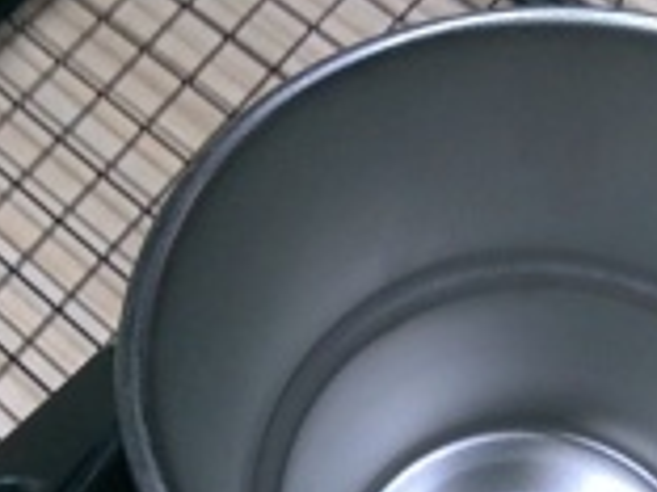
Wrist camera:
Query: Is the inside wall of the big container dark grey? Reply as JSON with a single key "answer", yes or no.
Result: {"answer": "yes"}
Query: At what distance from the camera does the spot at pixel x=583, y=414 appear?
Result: 5.0 inches
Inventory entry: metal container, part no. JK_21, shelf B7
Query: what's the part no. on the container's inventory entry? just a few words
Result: JK_21
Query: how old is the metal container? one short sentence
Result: The photo doesn't show how old the container is.
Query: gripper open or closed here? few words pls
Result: Can't tell, jaws not clearly visible
